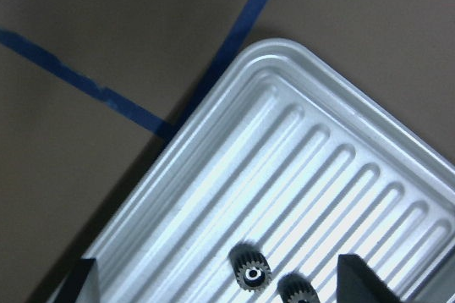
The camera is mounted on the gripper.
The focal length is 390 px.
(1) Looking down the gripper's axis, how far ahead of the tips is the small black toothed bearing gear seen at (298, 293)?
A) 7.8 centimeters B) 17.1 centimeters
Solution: A) 7.8 centimeters
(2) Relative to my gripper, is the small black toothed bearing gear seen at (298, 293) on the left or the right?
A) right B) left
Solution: A) right
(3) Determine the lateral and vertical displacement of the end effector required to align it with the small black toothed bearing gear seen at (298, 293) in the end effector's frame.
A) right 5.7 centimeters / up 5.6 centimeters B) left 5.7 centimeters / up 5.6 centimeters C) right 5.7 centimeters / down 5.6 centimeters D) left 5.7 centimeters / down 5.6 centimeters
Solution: C) right 5.7 centimeters / down 5.6 centimeters
